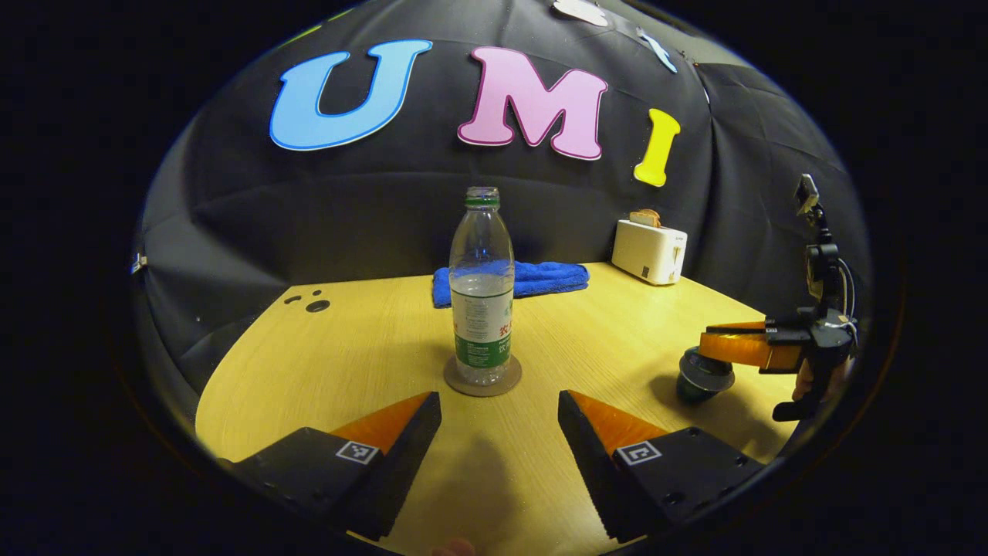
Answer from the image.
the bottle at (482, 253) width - 0.055 meters
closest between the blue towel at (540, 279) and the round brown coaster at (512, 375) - the round brown coaster
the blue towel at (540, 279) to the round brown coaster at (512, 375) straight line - 0.291 meters
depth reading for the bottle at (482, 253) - 0.195 meters
